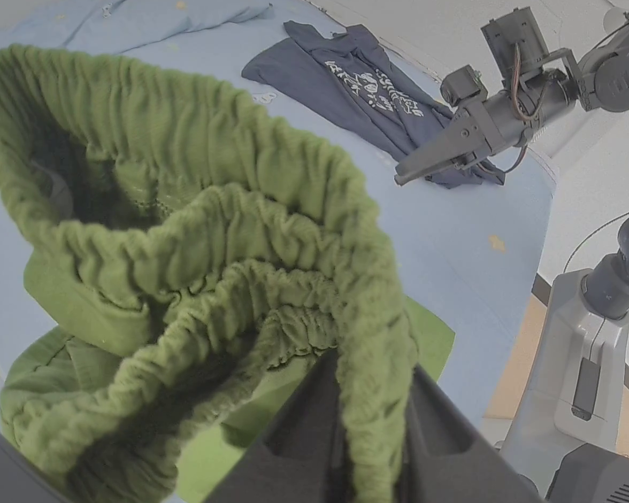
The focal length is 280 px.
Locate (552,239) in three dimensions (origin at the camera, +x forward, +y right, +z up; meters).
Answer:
(0.723, 0.791, 0.015)

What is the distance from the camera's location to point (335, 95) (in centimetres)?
49.8

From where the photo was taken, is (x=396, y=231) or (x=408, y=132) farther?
(x=408, y=132)

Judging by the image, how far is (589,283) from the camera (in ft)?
0.950

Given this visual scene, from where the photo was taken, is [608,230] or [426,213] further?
[608,230]

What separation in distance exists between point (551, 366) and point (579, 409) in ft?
0.224

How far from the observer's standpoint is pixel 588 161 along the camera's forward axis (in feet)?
1.614

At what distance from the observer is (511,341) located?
1.039 ft

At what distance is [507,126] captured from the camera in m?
0.196

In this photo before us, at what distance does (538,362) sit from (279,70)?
2.188 ft

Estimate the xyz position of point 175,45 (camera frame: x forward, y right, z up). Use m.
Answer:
(0.501, -0.336, 0.443)

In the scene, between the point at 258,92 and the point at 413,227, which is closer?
the point at 413,227

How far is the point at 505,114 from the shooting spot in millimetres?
194

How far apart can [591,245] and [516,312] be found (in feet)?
2.107

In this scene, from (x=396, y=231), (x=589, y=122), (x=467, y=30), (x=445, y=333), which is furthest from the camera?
(x=467, y=30)

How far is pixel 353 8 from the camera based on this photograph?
730 mm

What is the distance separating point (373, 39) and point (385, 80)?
0.243m

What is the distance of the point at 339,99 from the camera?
49.4 centimetres

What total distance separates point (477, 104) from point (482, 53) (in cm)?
63.3

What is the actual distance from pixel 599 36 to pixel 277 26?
0.847 meters

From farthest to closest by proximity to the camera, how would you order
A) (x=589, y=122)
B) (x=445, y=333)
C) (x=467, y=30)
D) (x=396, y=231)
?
(x=467, y=30)
(x=589, y=122)
(x=396, y=231)
(x=445, y=333)

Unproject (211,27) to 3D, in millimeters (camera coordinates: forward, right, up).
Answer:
(562, -290, 550)

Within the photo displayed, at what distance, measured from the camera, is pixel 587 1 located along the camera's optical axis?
0.884 ft
